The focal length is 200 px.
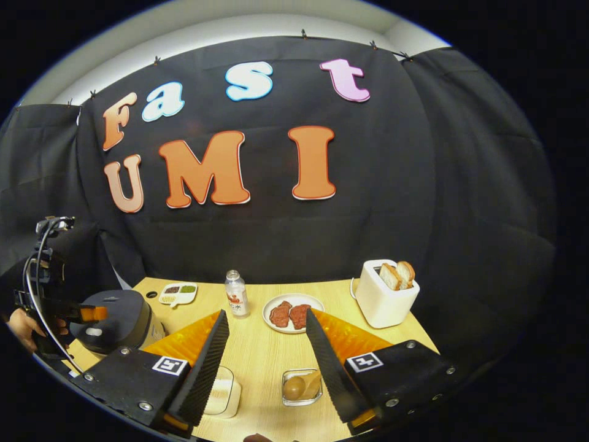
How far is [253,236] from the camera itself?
2.408 feet

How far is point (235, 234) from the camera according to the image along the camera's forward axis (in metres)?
0.73

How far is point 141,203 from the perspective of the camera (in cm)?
65.9

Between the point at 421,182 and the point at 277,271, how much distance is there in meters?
0.74

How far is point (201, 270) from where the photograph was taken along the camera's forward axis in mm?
777

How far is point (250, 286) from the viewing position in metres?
0.73

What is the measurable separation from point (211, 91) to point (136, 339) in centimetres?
92.5

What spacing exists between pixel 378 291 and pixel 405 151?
0.60 metres

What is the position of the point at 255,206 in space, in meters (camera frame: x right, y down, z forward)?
(-0.140, -0.060, 0.699)

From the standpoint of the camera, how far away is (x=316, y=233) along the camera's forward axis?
737mm

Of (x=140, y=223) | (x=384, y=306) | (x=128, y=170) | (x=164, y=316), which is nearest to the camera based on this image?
(x=384, y=306)

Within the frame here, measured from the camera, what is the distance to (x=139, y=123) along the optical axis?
550 mm

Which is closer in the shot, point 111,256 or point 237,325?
point 237,325

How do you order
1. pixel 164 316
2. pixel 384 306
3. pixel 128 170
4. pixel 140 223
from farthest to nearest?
pixel 140 223
pixel 128 170
pixel 164 316
pixel 384 306

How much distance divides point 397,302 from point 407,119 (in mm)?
776

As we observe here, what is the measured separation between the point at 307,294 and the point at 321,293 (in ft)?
0.17

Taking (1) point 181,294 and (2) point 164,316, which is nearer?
(2) point 164,316

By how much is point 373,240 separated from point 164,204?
2.868 ft

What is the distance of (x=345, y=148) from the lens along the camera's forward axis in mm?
651

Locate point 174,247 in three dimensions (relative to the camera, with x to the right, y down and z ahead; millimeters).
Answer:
(-523, 134, 741)

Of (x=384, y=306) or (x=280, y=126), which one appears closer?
(x=384, y=306)

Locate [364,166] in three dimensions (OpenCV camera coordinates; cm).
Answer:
(26.3, -22.7, 67.0)

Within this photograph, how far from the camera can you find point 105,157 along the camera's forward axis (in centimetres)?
57.6
